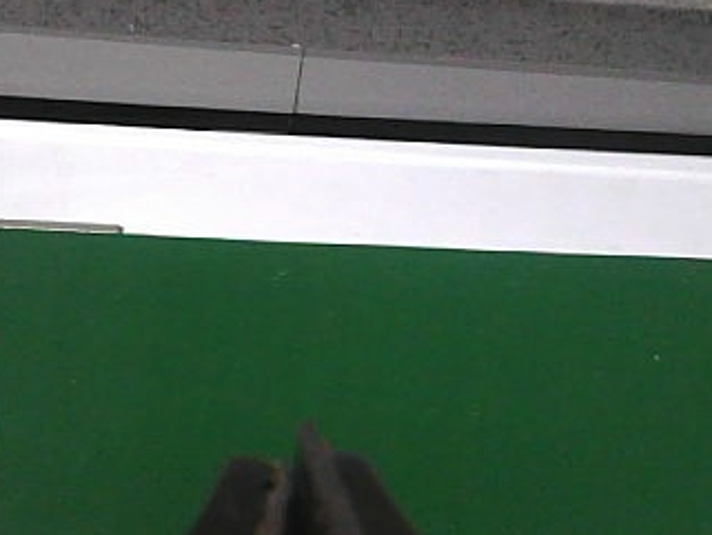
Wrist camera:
What depth does the camera see the point at <515, 362> at? Round it. 40 centimeters
For this photo, is the point at <3, 331> or the point at <109, 145> closer to the camera? the point at <3, 331>
The point at <604, 360> or the point at <613, 58>: which one is farther away from the camera? the point at <613, 58>
Is it the case that the point at <562, 240> is closer to the camera than the point at <540, 263>? Write 1 for yes and 0 for no. 0
Can you measure the point at <604, 360> to the point at <540, 263>? Round it. 5 centimeters
If I drew a straight line from the point at <562, 240> to the point at <515, 362>, how long would it be? Round it. 18 centimeters
